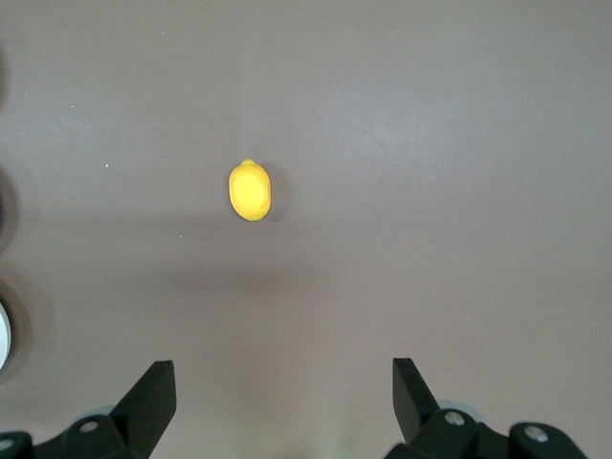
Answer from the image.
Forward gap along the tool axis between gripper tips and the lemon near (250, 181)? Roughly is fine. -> 15 inches more.
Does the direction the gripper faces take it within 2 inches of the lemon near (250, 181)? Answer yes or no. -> no
